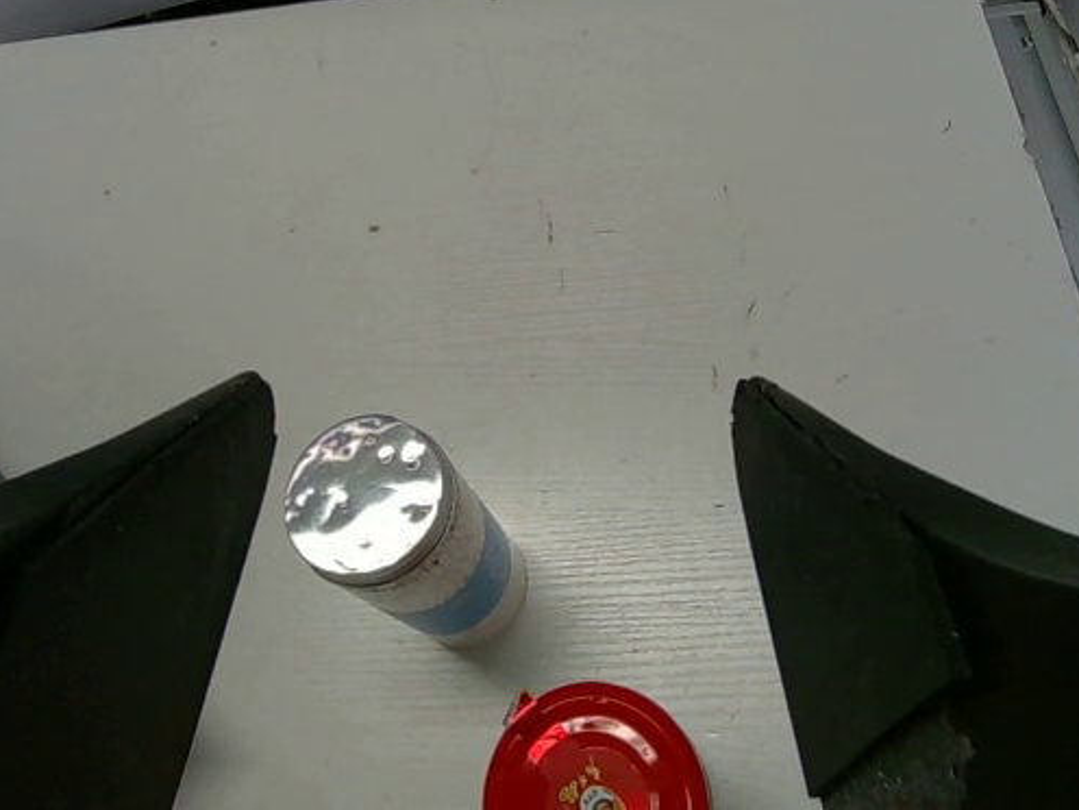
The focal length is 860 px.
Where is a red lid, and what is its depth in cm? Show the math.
Location: (594, 756)
Endpoints: (497, 745), (692, 745)
Size in the image = 692 − 497 = 195 px
Actual size ≈ 5.8 cm
Distance from the camera = focal length × actual size ÷ size in the image = 860 × 5.8 ÷ 195 = 25.6 cm
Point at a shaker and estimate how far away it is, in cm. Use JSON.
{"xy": [399, 525], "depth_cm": 28.1}
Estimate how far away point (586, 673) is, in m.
0.385
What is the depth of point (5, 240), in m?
0.584
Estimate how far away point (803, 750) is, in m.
0.110
